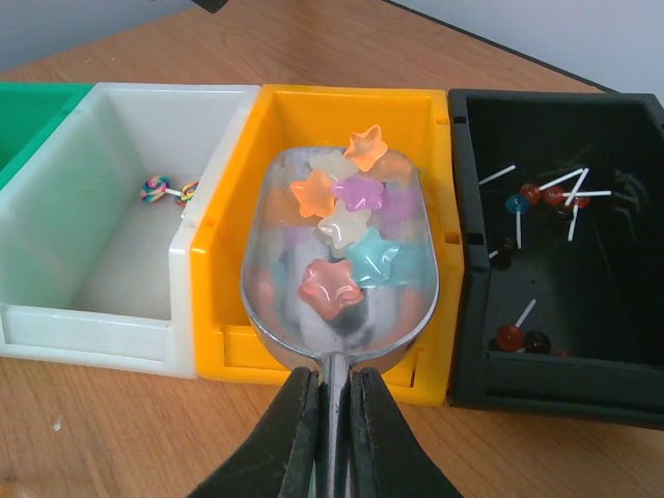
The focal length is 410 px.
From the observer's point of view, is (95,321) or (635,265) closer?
(95,321)

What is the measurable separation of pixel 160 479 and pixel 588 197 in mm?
309

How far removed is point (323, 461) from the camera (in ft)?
0.25

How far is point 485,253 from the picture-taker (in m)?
0.17

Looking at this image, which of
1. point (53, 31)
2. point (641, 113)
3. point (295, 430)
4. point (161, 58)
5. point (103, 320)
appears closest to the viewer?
point (295, 430)

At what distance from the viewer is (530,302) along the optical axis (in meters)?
0.24

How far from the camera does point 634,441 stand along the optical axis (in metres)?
0.20

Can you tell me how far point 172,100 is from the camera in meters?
0.28

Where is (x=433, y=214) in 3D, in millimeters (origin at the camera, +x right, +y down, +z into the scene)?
(49, -17, 198)

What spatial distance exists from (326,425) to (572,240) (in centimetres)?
25.3

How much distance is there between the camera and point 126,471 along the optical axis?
0.661 feet

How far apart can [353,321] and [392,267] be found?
2.2cm

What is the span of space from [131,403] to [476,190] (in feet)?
0.71

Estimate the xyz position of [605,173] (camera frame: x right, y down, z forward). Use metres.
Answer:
(0.181, -0.049, 0.267)

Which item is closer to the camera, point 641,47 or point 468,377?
point 468,377

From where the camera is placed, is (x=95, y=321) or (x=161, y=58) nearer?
(x=95, y=321)

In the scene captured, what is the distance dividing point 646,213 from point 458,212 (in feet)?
0.41

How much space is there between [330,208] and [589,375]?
0.14 metres

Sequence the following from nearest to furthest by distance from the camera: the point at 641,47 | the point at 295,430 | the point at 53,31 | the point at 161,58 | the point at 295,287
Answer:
the point at 295,430, the point at 295,287, the point at 641,47, the point at 161,58, the point at 53,31

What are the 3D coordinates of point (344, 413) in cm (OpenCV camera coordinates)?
(0.2, 3.3, 8.1)

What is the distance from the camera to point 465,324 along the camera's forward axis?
17.3 cm

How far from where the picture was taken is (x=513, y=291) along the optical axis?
24.9cm

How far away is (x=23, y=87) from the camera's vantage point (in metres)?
0.29
